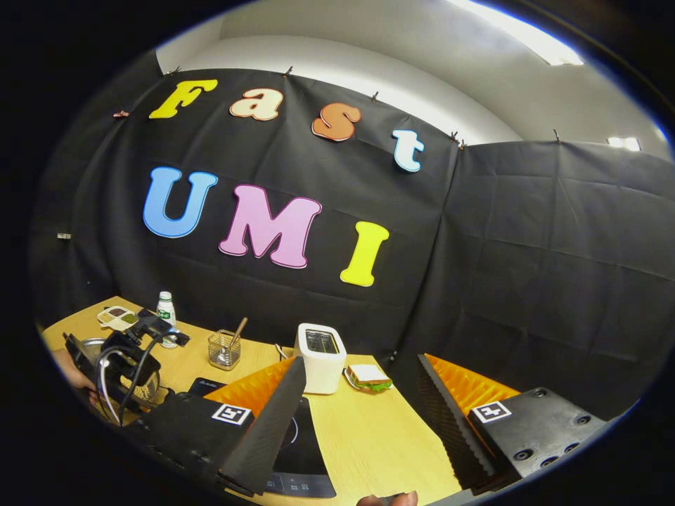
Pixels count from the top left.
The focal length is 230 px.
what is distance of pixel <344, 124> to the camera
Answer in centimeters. approx. 102.6 cm
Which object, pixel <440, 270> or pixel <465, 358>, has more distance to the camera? pixel <440, 270>
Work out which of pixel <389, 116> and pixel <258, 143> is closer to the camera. pixel <258, 143>
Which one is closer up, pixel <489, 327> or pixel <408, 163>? pixel <489, 327>
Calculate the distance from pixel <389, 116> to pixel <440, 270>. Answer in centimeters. approx. 106.7 cm
